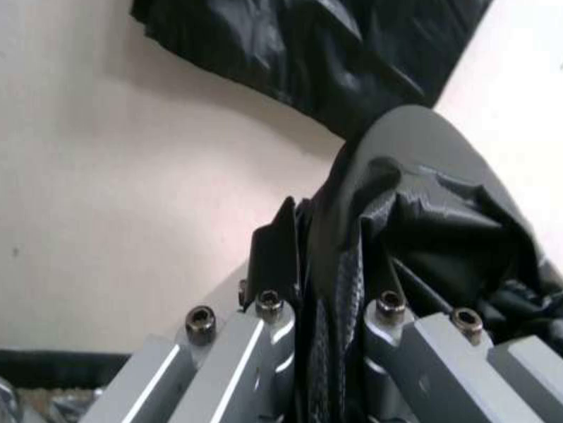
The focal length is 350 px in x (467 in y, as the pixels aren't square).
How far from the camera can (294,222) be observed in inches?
4.84

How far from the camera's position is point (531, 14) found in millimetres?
448

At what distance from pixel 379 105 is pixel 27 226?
14.66 inches

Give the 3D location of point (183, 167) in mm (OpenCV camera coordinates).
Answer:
(-107, -36, 376)

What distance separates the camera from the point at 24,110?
296 millimetres

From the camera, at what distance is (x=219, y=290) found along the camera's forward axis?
482 mm

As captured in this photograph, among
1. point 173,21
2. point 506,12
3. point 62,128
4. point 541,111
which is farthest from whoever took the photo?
point 541,111

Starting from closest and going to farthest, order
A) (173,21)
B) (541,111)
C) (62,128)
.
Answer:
(173,21) → (62,128) → (541,111)

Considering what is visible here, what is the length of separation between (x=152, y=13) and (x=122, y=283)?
0.862 feet

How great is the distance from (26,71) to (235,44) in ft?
0.576

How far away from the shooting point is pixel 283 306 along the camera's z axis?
0.319ft

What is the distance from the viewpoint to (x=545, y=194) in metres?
0.654

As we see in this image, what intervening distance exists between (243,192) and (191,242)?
0.081 meters

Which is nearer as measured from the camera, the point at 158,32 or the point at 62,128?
the point at 158,32

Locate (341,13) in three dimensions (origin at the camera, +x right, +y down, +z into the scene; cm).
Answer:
(5.4, -13.3, 30.9)

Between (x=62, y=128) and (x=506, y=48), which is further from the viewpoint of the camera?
(x=506, y=48)

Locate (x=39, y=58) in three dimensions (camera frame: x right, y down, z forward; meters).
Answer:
(-0.201, -0.095, 0.283)

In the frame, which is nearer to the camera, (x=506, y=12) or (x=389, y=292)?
(x=389, y=292)

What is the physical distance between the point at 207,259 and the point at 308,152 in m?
0.165

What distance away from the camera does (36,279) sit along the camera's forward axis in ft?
1.227

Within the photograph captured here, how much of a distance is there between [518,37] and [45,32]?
541 mm

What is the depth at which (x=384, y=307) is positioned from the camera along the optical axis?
8.9 centimetres

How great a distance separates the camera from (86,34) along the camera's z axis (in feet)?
0.945
